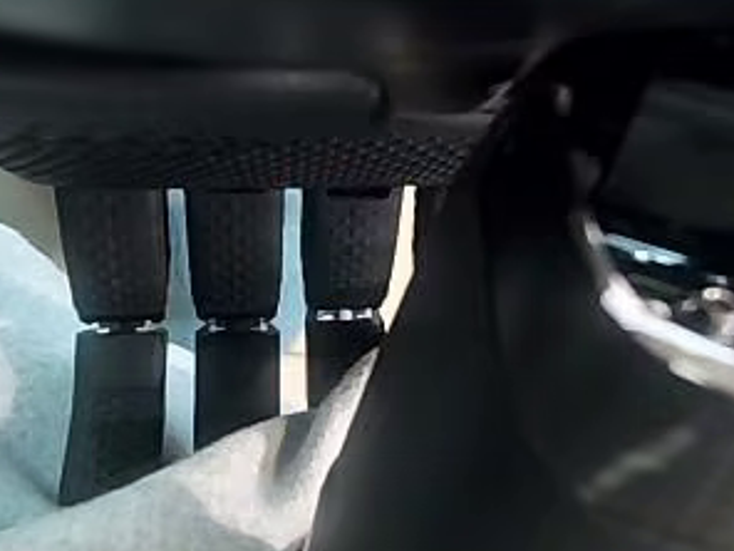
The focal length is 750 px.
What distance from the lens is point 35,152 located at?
8.5 cm

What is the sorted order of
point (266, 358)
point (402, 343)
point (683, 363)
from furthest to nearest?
point (266, 358) → point (402, 343) → point (683, 363)

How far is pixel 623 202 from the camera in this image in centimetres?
6.4

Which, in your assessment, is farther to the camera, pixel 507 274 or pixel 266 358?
pixel 266 358

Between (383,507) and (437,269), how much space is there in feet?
0.089

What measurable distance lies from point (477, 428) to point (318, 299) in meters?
0.078

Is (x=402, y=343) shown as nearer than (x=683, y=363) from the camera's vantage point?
No

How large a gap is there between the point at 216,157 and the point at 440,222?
0.029 meters

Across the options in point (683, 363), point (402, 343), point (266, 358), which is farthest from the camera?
point (266, 358)

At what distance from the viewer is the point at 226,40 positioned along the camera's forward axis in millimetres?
60

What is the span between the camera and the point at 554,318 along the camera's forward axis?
2.27 inches

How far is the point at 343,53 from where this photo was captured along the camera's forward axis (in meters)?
0.062

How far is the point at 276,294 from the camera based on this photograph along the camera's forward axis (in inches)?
5.44

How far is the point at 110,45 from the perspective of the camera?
0.194 ft

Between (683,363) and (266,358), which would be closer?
(683,363)

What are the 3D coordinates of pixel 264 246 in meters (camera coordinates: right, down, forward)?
(-0.018, -0.005, 0.126)

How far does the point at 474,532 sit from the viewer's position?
0.225 feet

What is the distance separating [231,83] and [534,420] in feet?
0.122

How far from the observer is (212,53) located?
2.39 inches

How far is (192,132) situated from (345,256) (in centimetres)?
6.3

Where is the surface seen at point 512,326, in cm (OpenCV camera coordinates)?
(1.1, 0.4, 6.0)

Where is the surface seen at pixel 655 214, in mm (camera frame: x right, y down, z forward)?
(24, -5, 65)
